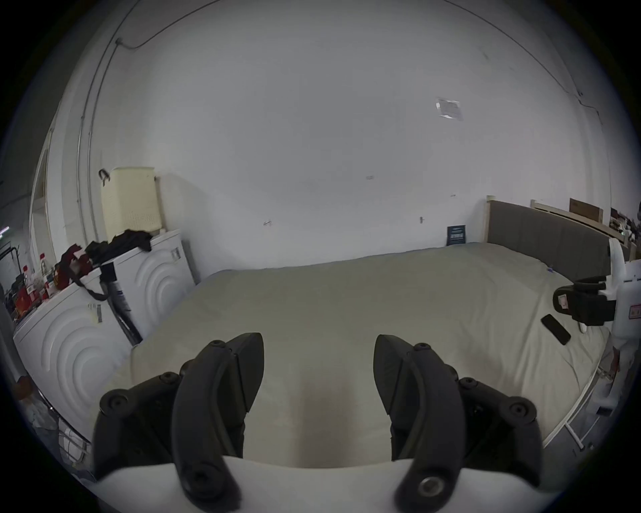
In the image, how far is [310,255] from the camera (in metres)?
1.172

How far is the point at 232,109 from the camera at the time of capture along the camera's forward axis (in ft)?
2.812

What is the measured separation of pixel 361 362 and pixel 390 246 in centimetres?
87.9

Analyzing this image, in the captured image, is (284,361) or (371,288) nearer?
(284,361)

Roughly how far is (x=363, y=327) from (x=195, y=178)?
1287mm

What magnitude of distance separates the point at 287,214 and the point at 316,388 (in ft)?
3.062

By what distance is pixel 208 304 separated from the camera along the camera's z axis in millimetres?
745

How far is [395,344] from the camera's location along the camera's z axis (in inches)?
3.32

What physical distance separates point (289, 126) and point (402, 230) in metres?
0.935

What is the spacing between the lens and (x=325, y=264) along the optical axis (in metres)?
1.073

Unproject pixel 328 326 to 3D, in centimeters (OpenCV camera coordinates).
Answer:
(2.2, 21.6, 56.3)

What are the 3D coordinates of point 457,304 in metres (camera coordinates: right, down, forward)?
(0.478, 0.166, 0.539)

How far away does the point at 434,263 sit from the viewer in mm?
873

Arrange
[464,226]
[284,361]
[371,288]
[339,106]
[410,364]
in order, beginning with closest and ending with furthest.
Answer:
[410,364]
[284,361]
[371,288]
[339,106]
[464,226]

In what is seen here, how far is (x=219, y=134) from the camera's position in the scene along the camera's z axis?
91.3 cm

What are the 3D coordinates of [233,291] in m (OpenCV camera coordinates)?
(-0.419, 0.166, 0.841)

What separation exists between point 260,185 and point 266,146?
0.237m

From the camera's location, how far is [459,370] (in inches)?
12.50

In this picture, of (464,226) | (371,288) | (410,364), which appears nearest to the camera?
(410,364)

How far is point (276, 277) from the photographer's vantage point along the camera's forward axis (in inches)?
37.80

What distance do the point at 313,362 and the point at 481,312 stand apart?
0.565m

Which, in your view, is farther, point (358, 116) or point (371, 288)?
point (358, 116)

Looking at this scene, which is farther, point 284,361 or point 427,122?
point 427,122
